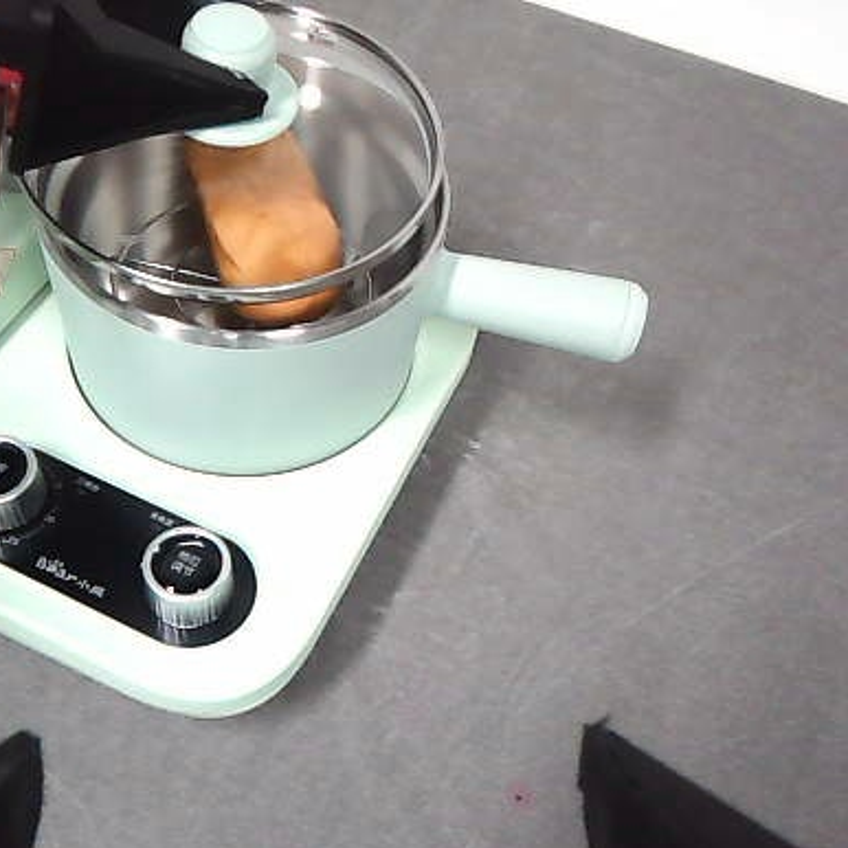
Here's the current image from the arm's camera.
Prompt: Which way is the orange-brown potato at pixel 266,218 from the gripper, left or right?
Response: left

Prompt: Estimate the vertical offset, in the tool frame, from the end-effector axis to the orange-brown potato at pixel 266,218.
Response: 45 mm up

